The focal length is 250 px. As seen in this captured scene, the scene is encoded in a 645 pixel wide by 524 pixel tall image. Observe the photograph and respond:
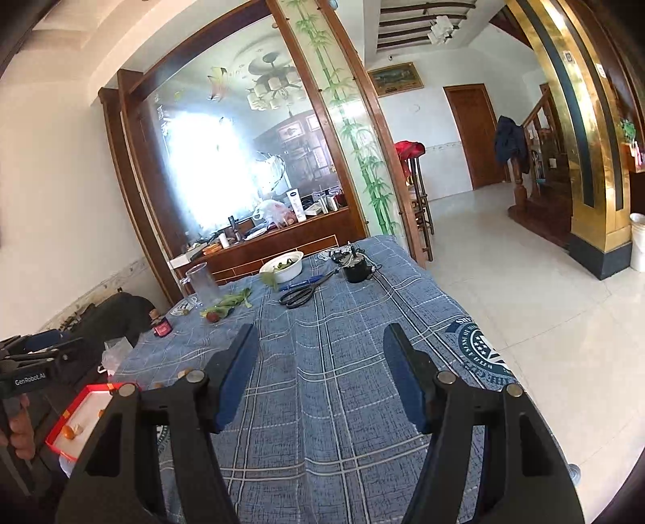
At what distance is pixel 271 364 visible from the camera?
414 millimetres

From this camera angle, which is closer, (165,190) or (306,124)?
(306,124)

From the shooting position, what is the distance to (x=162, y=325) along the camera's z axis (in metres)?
0.675

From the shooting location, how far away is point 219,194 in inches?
56.11

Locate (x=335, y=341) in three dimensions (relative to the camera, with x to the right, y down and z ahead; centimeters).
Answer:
(2.7, 13.1, 42.0)

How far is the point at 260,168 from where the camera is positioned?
1.292 m

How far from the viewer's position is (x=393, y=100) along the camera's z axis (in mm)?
3609

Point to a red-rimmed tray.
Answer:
(75, 407)

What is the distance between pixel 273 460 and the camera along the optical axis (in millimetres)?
225

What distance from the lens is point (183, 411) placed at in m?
0.057

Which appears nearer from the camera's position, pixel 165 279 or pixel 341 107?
pixel 341 107

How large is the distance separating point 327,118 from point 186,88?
1.034m

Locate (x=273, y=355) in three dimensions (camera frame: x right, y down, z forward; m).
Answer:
(-0.087, 0.166, 0.436)

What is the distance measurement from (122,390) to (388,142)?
1.212 meters

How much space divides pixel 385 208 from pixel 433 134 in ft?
11.992

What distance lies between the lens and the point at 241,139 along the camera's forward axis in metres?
1.240

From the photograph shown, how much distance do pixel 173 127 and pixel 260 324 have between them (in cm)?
154.1

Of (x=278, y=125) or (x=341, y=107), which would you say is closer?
(x=341, y=107)
